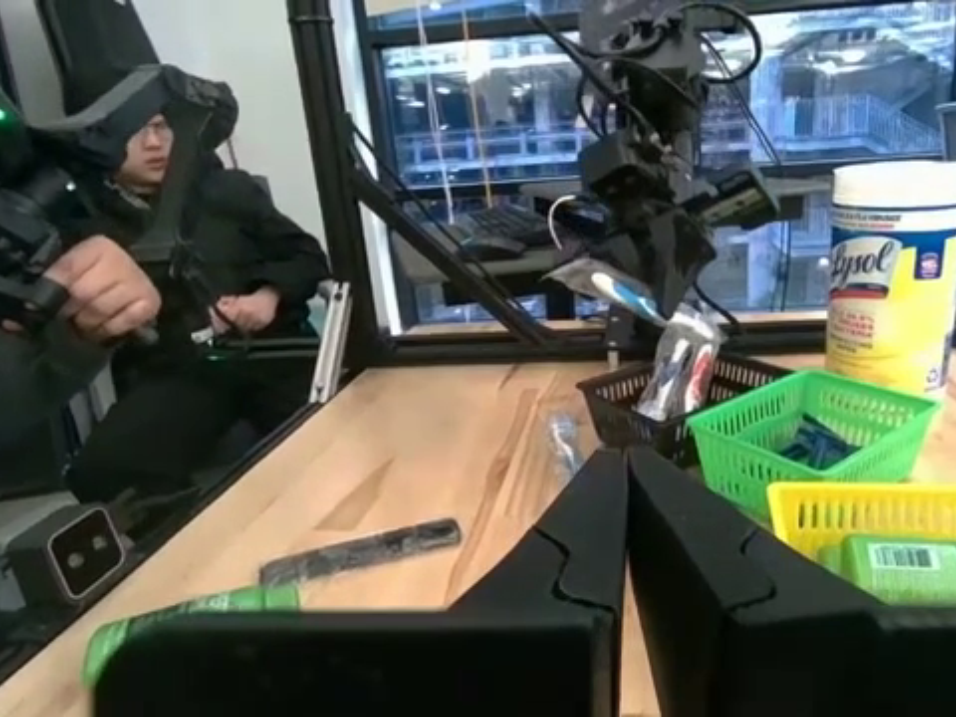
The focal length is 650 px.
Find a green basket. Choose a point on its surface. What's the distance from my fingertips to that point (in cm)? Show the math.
Where the fingertips would meet: pixel (633, 469), depth ≈ 10.9 cm
Green basket: pixel (873, 405), depth ≈ 49.9 cm
Forward = object depth − fingertip depth = 49.9 − 10.9 = 39.0 cm
Right of the fingertips ≈ 22.4 cm
Down from the fingertips ≈ 1.8 cm
Distance = √(forward² + right² + down²) = √(39.0² + 22.4² + 1.8²) = 45.0 cm
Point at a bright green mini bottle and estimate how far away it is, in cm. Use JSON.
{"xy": [913, 570], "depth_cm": 30.9}
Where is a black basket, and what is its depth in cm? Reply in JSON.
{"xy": [618, 425], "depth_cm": 51.6}
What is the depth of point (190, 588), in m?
0.409
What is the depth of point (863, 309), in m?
0.568
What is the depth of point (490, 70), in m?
3.399
